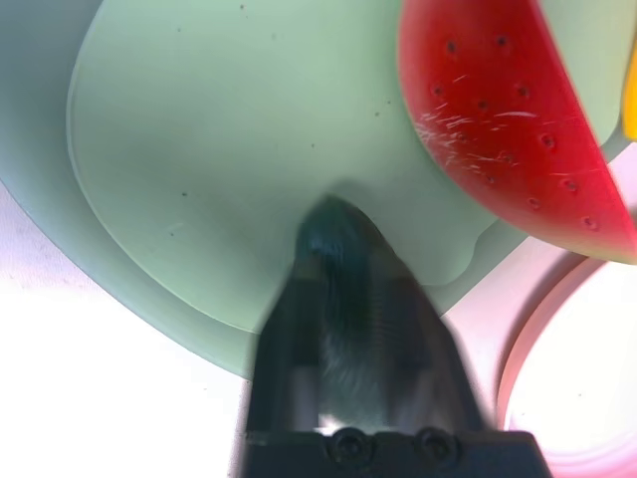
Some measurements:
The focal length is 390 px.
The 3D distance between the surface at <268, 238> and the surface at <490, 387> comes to 16.0 centimeters.
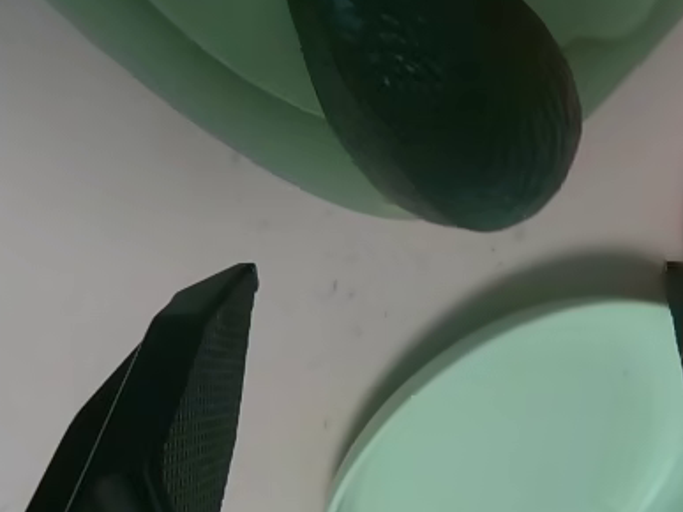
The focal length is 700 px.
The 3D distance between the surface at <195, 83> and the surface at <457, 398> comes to 14.8 centimeters.
